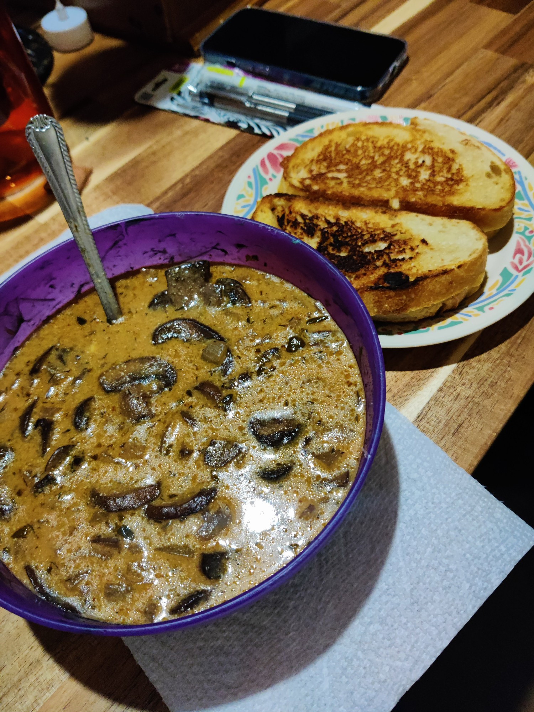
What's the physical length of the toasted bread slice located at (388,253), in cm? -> About 13.5 centimetres
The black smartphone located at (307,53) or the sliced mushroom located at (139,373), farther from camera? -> The black smartphone
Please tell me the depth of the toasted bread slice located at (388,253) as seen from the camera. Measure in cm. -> About 39.8 centimetres
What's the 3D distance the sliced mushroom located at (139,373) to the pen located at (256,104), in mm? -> About 258 millimetres
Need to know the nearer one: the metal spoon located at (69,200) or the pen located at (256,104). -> The metal spoon
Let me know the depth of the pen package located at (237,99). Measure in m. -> About 0.506 metres
